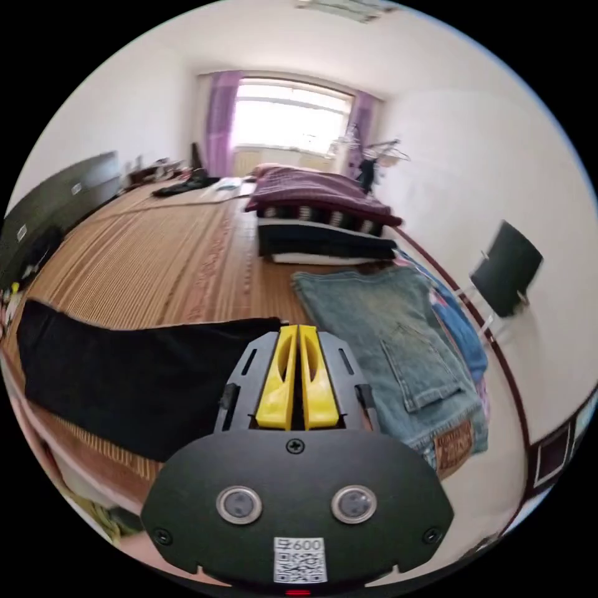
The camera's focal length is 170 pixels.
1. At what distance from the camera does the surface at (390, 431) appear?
0.169 metres, roughly.
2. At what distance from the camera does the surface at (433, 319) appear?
0.356 metres, roughly.
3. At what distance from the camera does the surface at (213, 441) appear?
0.042 metres, roughly.
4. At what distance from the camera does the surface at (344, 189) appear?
0.488 metres, roughly.
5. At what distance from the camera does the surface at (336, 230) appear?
0.410 metres, roughly.
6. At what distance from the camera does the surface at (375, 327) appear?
0.300 metres, roughly.
